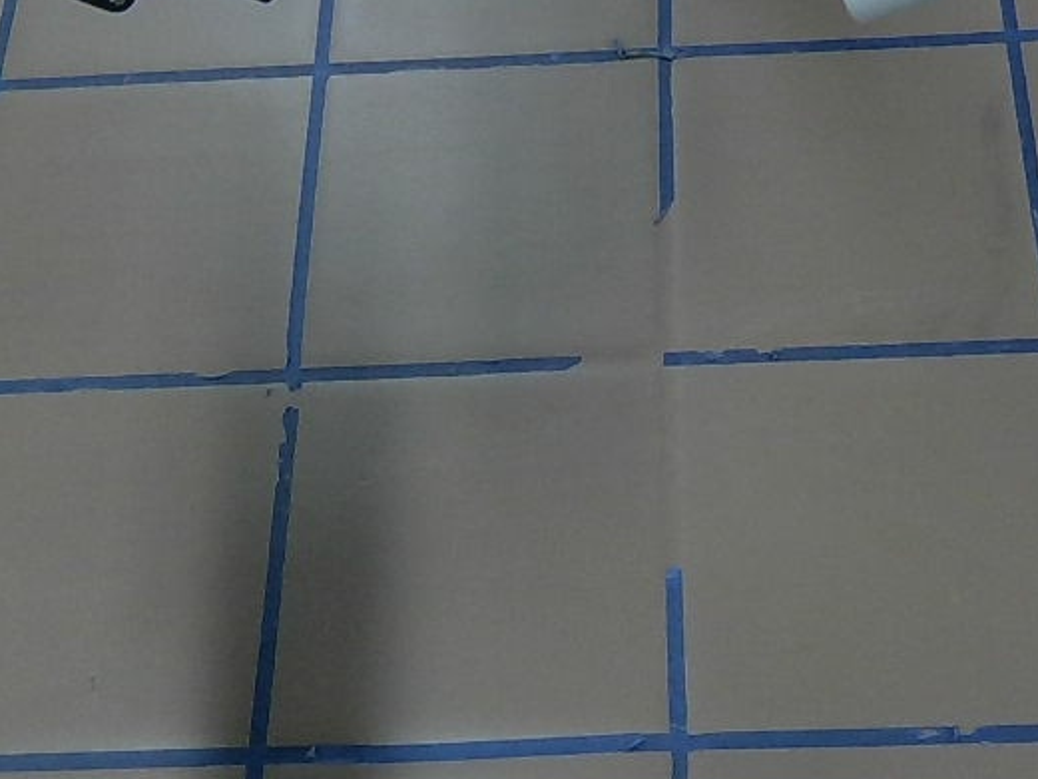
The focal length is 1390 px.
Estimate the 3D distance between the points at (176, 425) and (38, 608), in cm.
13.6
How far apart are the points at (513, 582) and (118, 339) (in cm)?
31.5
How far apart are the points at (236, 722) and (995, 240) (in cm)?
55.7
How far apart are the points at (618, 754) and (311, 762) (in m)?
0.18
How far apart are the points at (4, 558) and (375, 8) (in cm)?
45.4
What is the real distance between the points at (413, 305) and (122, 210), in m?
0.22
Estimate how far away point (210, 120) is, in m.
0.98
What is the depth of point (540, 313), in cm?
90.3
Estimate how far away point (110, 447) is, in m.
0.88
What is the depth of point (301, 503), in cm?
86.0
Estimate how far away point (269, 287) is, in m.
0.92
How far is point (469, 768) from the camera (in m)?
0.79
